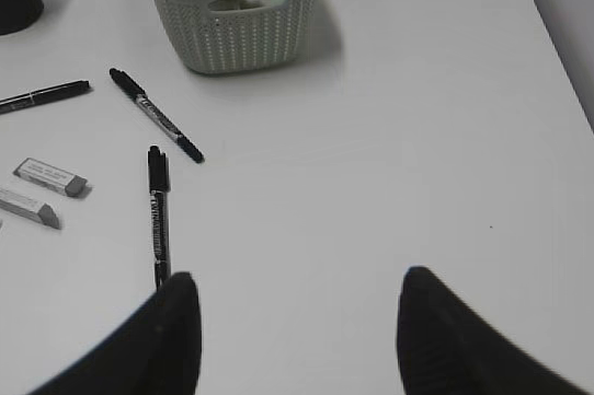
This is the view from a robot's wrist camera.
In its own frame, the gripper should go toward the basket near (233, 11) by 50 millimetres to the left and 29 millimetres up.
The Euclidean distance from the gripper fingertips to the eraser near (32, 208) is 342 millimetres.
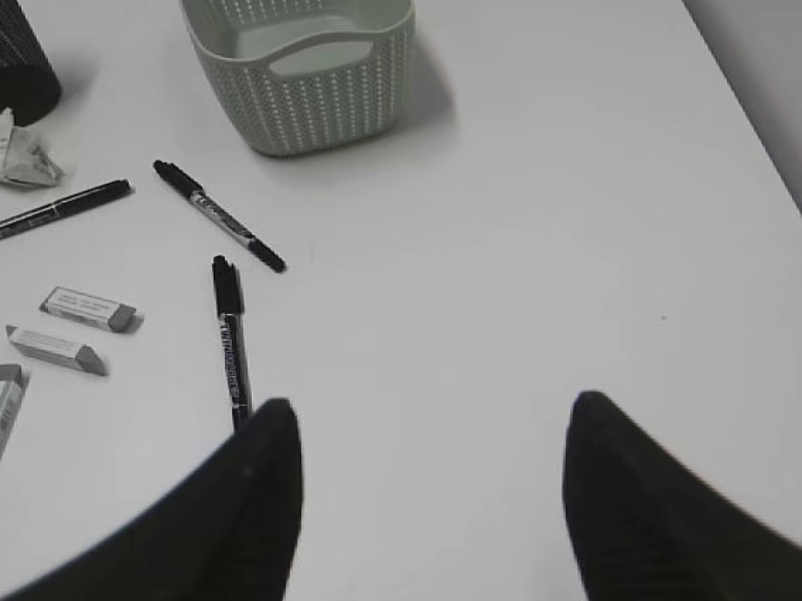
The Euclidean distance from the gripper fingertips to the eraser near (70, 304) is 375 millimetres.
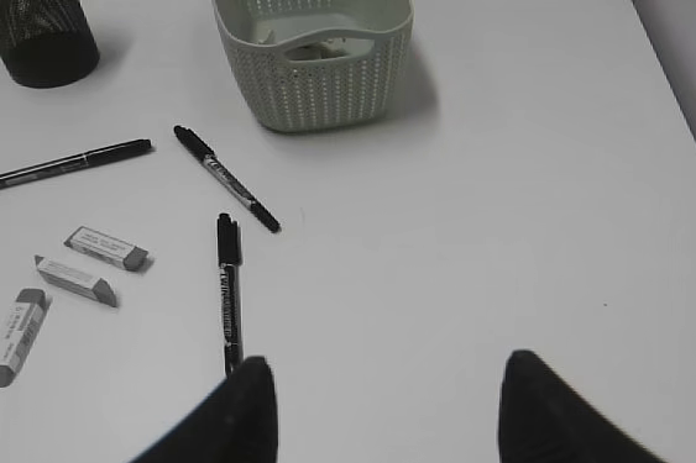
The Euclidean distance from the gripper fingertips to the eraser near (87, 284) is 340 millimetres.
